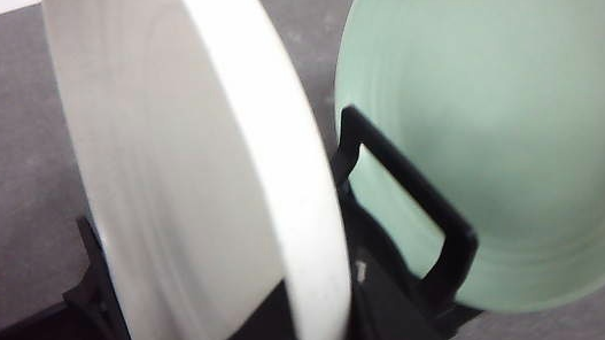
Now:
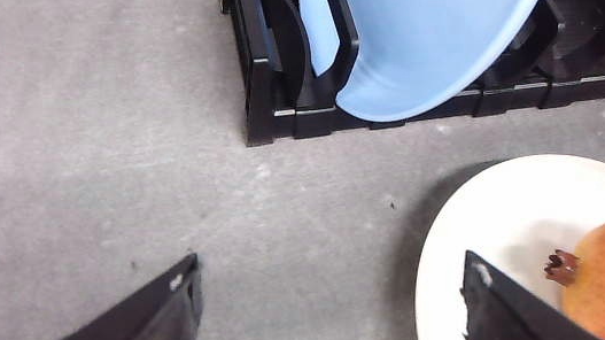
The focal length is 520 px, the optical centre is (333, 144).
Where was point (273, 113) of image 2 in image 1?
out of view
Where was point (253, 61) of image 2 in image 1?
out of view
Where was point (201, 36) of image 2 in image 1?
out of view
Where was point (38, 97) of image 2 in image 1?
out of view
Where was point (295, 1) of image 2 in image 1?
out of view
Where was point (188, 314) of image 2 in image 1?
on the gripper
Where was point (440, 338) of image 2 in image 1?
out of view
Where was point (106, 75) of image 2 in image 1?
out of view
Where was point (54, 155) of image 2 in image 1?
out of view
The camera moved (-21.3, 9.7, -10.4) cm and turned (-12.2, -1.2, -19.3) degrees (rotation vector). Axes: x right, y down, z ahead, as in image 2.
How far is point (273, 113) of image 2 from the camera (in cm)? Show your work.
In image 1: out of view, so can't triangulate
Depth ≈ 30.8 cm
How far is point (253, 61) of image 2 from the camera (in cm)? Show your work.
In image 1: out of view, so can't triangulate
Depth ≈ 25.5 cm
